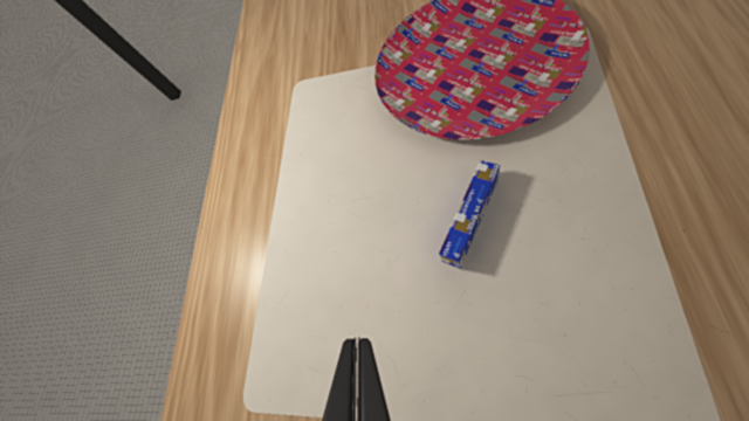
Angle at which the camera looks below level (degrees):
61
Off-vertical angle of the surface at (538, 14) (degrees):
73
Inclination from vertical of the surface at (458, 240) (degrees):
89
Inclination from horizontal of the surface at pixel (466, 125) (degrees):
16
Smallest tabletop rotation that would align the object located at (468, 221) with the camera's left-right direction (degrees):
62
